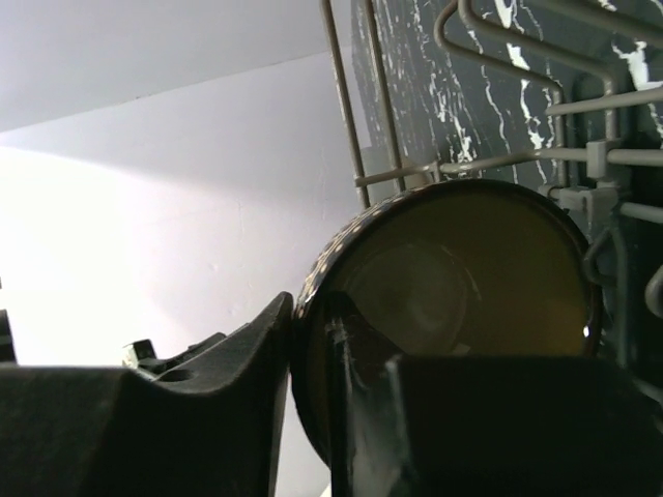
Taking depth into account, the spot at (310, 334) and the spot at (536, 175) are 128 millimetres apart.
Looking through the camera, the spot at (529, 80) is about 166 millimetres away.
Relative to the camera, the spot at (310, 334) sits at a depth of 129 millimetres.
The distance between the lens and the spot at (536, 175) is 183 millimetres.
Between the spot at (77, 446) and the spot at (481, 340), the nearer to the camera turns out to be the spot at (77, 446).
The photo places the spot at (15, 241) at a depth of 963 millimetres.
